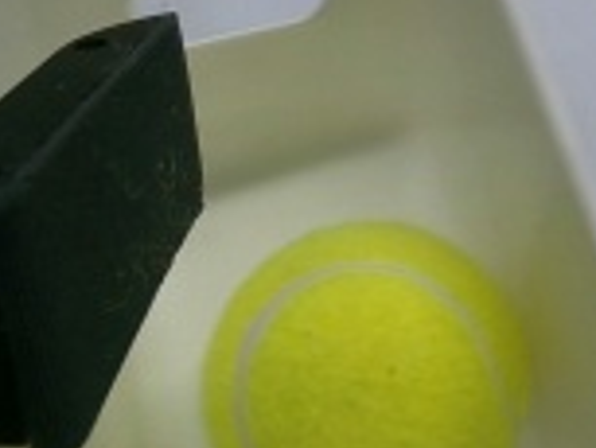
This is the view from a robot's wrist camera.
Find the real distance, not the image one, between the white plastic bin at (516, 138) and the point at (352, 266).
4.0 cm.

Locate a fuzzy yellow tennis ball and estimate the distance from the camera (cm).
(360, 387), 15.3 cm

